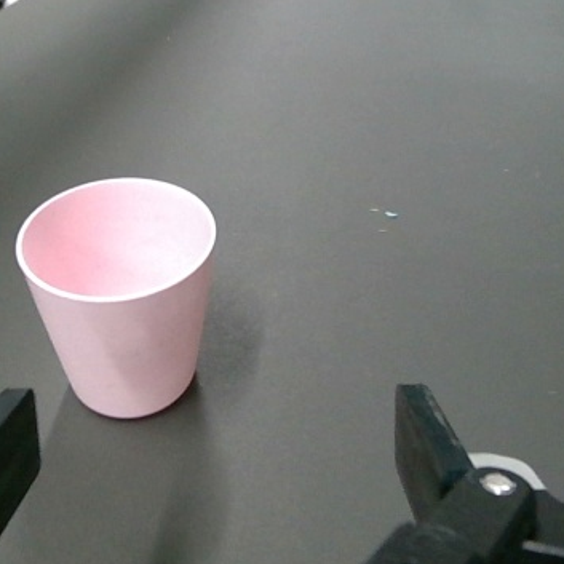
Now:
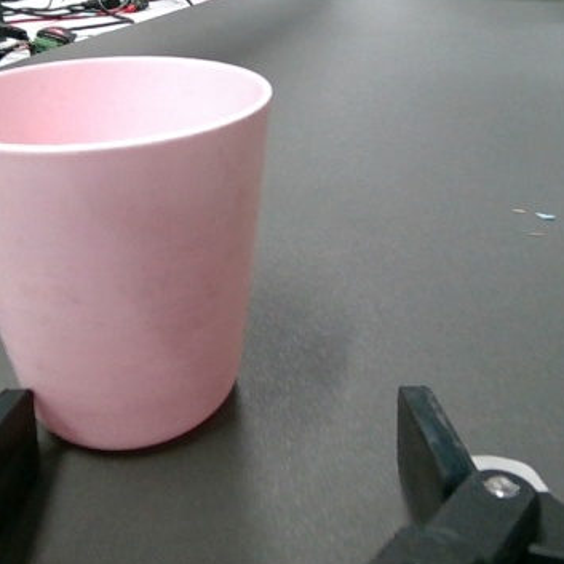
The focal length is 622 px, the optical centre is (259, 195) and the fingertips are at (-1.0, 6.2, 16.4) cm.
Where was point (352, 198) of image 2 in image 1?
[263, 202]
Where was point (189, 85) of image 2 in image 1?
[163, 217]
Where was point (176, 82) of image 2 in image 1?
[154, 212]
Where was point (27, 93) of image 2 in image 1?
[66, 224]
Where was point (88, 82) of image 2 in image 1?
[99, 209]
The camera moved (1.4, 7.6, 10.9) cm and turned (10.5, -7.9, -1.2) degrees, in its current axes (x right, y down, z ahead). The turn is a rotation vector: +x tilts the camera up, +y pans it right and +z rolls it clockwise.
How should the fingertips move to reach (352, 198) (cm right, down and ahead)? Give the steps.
Same point in image 1: (263, 202)
Lens distortion: small
Corrected for the turn = (263, 202) rotated by (-10.5, 7.9, 1.2) degrees = (349, 319)
Disparity in y = 319 - 198 = 121 px
Pixels from centre = 319 - 195 = 124 px
Depth = (focal length × move down - pixels from centre × move ahead) / disparity = (622 × 7.6 - 124 × 10.9) / 121 = (4727.2 - 1351.6) / 121 = 3375.6 / 121 = 27.9 cm
Right of the camera = (x - centre x) × depth / focal length = (352 - 259) × 27.9 / 622 = 4.2 cm
Down from the camera = (y - centre y) × depth / focal length = (198 - 195) × 27.9 / 622 = 0.1 cm
Offset = (right, down, depth) - fingertips = (4.2, 0.1, 27.9) - (-1.0, 6.2, 16.4) = (5.2, -6.1, 11.5) cm
Would closing now pinch that exact spot? no
